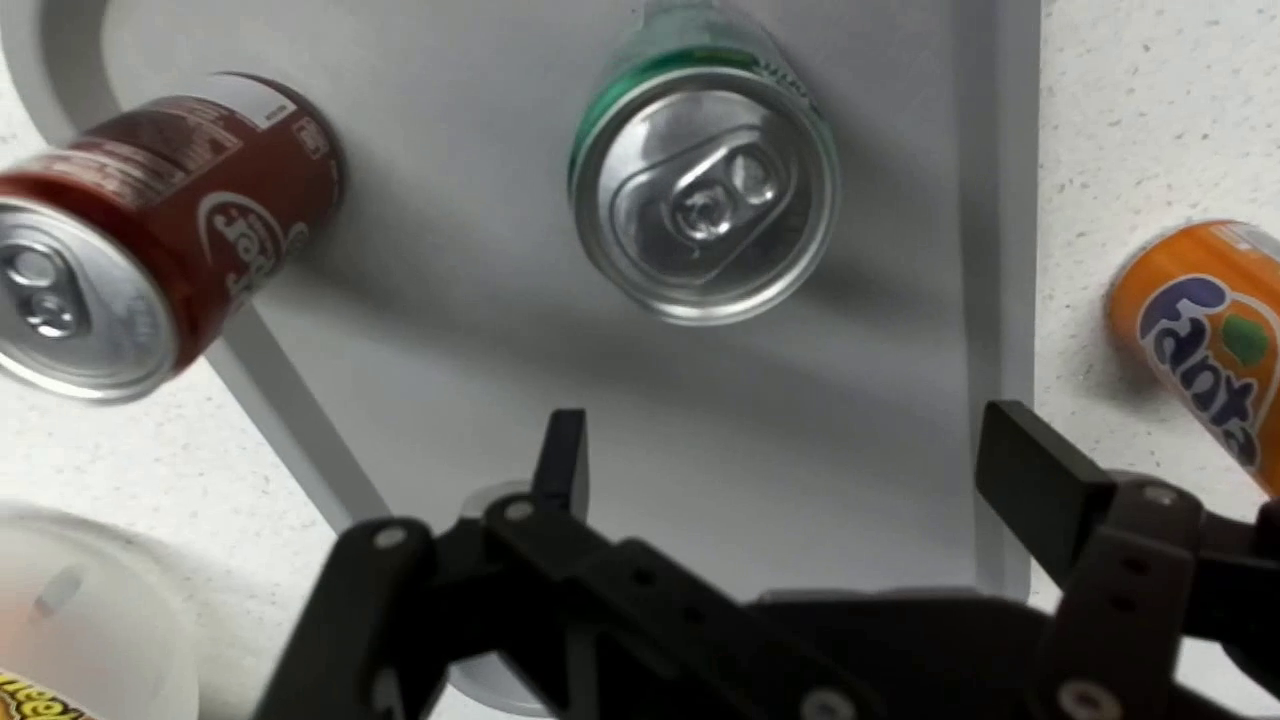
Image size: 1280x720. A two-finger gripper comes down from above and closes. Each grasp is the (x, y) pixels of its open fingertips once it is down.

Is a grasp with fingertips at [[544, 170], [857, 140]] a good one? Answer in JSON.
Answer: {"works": true}

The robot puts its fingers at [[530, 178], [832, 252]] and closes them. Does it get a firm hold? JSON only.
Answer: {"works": true}

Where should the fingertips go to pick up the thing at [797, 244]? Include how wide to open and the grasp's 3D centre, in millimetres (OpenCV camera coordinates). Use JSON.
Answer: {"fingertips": [[538, 174], [865, 134]], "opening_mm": 77, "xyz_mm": [12, -46, 172]}

